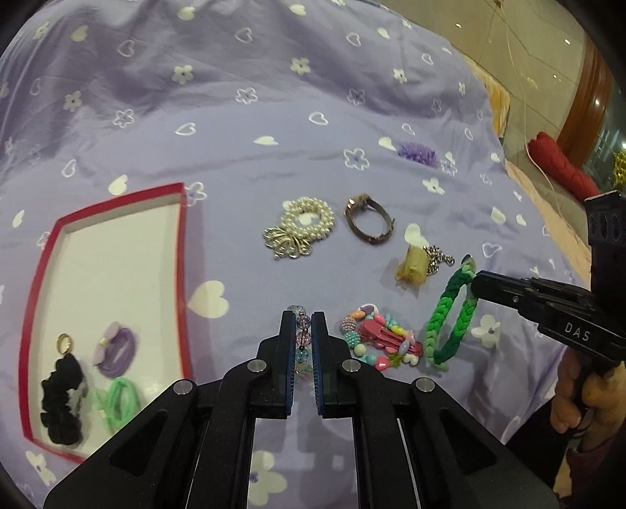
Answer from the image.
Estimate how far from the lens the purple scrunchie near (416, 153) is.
37.3 cm
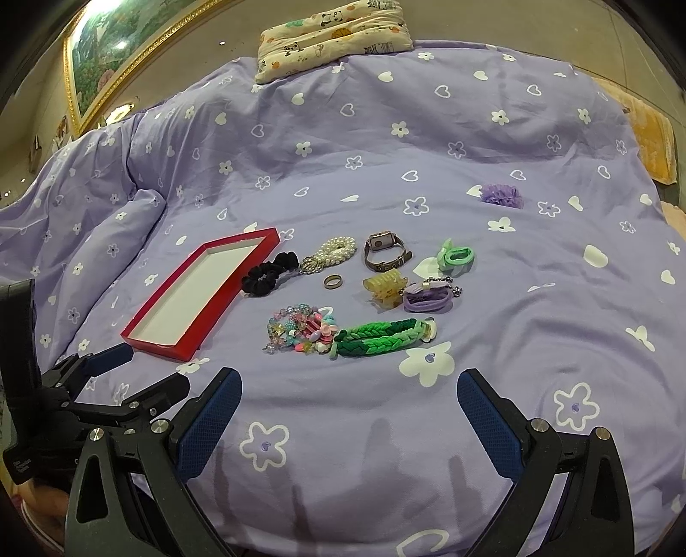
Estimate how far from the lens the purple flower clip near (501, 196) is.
34.9 cm
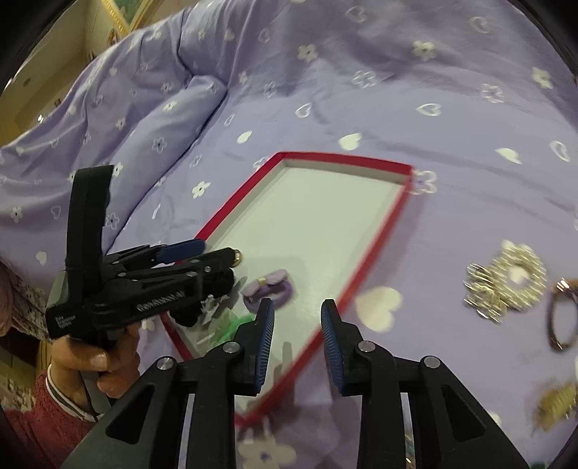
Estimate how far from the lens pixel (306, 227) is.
24.6 cm
